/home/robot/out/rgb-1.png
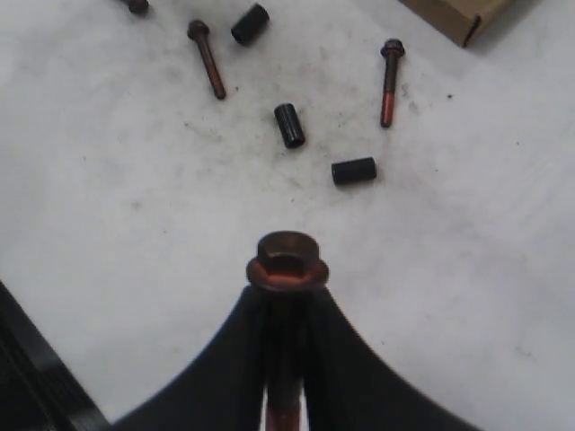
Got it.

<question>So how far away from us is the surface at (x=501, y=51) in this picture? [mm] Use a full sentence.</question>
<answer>The surface at (x=501, y=51) sits 382mm from the camera.</answer>
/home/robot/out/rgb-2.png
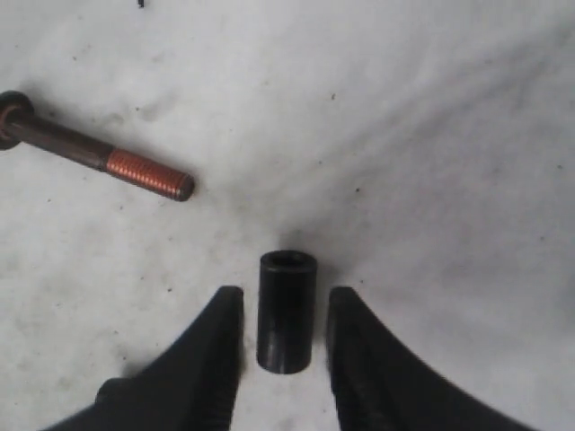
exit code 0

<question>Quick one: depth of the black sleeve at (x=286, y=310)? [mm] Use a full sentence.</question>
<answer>The black sleeve at (x=286, y=310) lies at roughly 135mm from the camera.</answer>
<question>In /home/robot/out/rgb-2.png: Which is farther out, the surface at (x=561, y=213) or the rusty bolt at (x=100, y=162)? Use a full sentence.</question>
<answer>For the surface at (x=561, y=213) versus the rusty bolt at (x=100, y=162), the deeper object is the rusty bolt at (x=100, y=162).</answer>
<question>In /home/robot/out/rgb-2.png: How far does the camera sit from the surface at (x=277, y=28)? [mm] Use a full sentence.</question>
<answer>The range from the camera to the surface at (x=277, y=28) is 134mm.</answer>
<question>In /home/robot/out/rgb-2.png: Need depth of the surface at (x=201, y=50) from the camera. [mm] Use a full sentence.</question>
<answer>The surface at (x=201, y=50) has a depth from the camera of 140mm.</answer>
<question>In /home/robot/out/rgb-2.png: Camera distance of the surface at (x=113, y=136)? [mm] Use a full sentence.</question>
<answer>The surface at (x=113, y=136) appears at a camera distance of 153mm.</answer>
